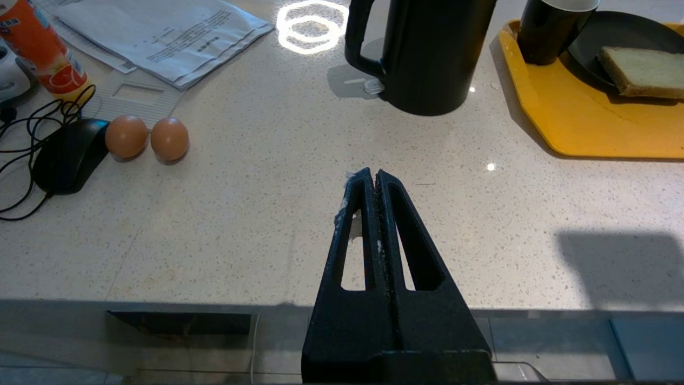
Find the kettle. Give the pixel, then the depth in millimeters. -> <427, 52>, 429 mm
